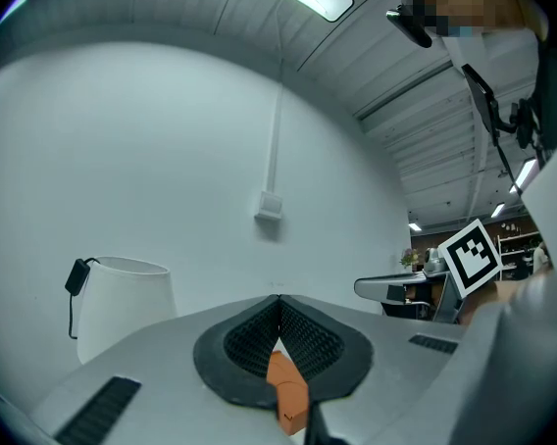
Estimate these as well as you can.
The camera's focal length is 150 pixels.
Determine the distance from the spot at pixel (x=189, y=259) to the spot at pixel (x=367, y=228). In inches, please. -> 37.1 in
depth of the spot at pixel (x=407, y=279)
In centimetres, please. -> 13.3 cm
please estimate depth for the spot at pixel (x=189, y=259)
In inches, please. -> 14.8 in
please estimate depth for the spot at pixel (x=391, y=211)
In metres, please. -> 1.154 m
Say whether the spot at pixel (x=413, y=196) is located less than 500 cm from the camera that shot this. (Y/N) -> Y
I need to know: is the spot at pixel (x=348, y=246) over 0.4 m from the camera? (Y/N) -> Y
